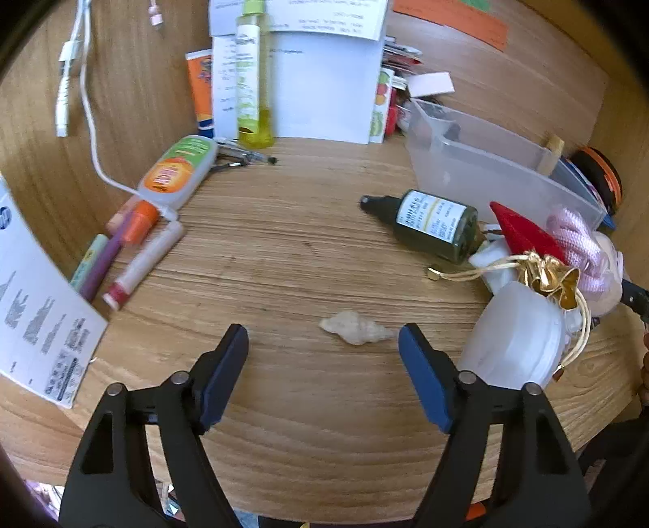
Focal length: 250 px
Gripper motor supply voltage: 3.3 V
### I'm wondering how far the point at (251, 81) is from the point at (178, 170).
12.6 centimetres

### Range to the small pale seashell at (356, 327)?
14.0 centimetres

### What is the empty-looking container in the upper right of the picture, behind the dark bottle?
A clear plastic bin

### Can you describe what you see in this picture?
My two black gripper fingers with blue pads reach over a cluttered wooden desktop holding a small pale shell-like object, bottles, tubes, papers, a clear plastic bin and a white cable.

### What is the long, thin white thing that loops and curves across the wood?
A white cable

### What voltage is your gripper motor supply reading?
3.3 V

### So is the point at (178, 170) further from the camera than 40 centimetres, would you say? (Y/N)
N

